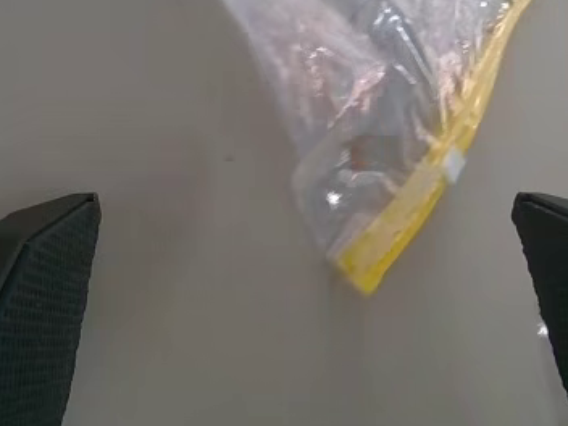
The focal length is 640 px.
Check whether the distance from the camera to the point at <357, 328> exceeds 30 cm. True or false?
false
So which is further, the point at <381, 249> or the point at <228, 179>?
the point at <381, 249>
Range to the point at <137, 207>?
around 11.1 cm
